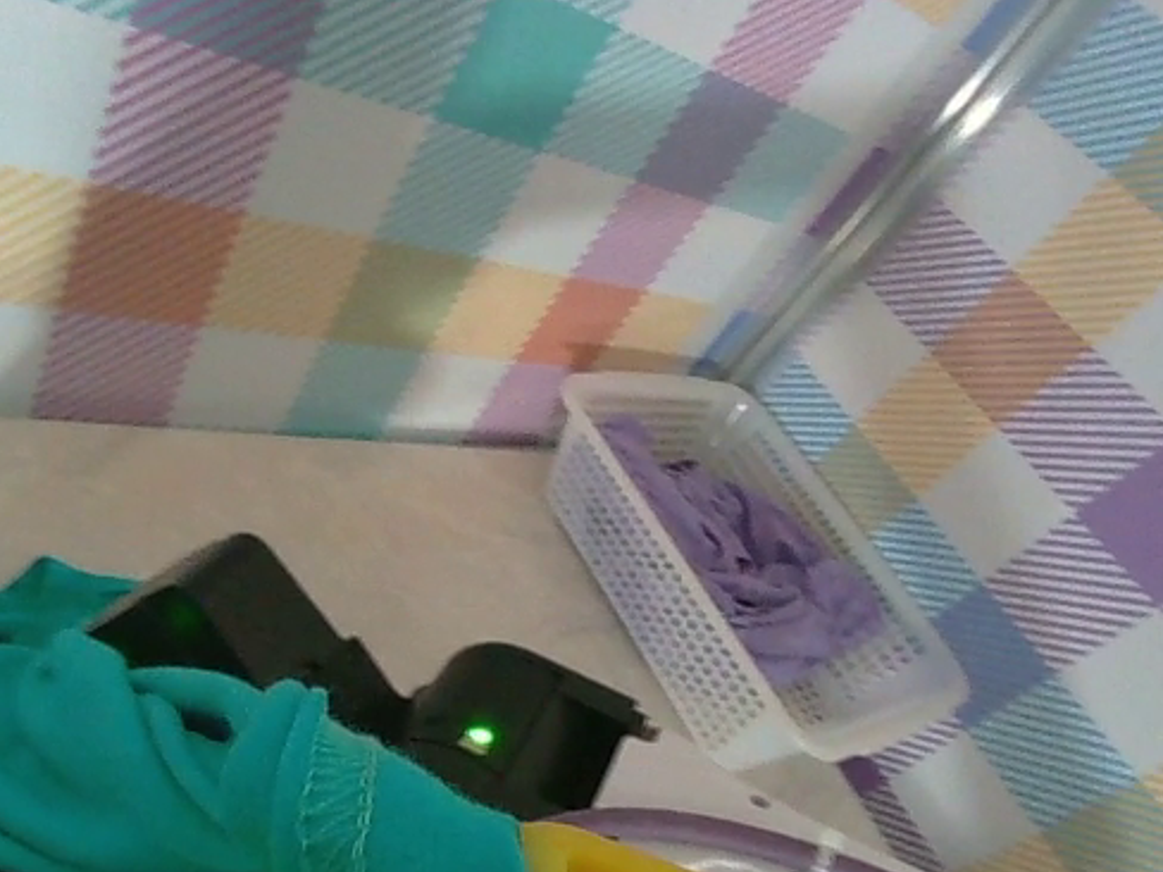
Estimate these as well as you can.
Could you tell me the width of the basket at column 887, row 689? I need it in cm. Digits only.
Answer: 35.2
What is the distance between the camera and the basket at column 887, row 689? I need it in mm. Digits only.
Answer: 773
